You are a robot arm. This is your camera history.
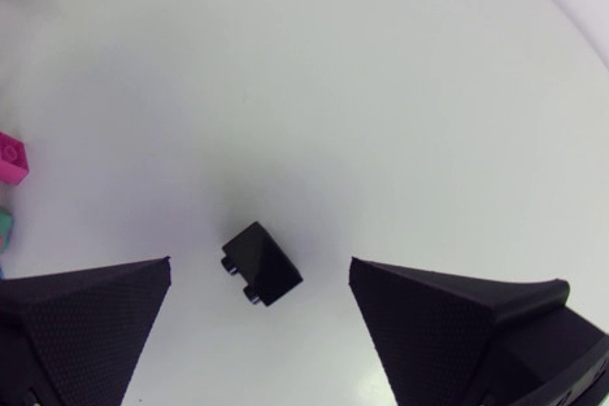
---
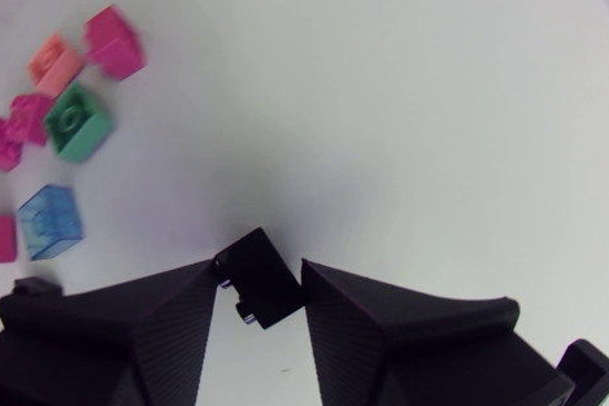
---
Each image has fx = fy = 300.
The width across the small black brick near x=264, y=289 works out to 19 millimetres.
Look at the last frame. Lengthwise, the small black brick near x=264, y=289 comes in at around 31 millimetres.
